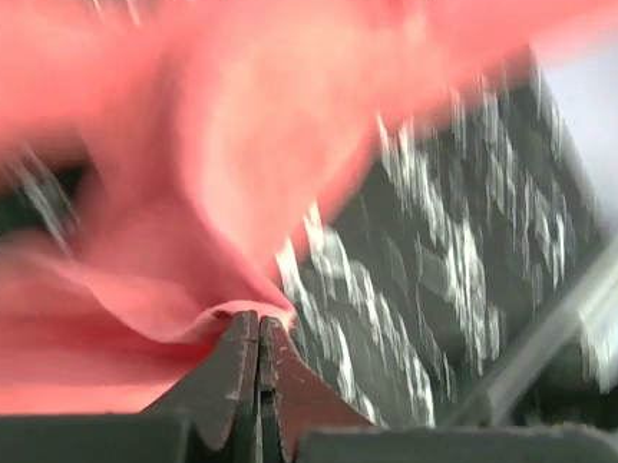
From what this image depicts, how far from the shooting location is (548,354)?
0.590m

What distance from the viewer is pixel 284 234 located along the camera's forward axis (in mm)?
403

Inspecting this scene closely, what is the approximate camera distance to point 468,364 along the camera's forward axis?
0.527 metres

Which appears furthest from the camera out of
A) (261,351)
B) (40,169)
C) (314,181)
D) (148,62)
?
(314,181)

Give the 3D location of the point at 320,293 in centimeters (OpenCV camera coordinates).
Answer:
(0.8, 4.9, 44.0)

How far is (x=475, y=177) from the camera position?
576 millimetres

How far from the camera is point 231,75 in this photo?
358 millimetres

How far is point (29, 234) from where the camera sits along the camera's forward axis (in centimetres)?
32.3

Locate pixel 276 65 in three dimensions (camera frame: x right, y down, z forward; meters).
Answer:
(-0.023, -0.111, 0.378)

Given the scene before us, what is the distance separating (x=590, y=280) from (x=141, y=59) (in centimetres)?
55.6

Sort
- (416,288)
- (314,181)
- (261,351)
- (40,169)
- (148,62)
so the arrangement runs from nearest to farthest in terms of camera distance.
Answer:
1. (261,351)
2. (40,169)
3. (148,62)
4. (314,181)
5. (416,288)

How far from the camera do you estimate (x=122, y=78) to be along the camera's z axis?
35.8 cm

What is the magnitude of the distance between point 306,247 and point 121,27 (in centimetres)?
20.6

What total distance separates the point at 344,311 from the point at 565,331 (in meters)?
0.302

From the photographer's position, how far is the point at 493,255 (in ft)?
1.880

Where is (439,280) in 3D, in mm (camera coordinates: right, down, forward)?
(119, 45, 522)

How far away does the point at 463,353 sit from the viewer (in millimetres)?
526

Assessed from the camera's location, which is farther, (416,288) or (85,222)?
(416,288)

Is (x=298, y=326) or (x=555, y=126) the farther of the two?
(x=555, y=126)

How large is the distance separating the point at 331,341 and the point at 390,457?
413mm

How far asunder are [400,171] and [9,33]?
0.329m

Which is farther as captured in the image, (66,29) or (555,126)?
(555,126)

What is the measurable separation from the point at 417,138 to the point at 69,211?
12.86 inches
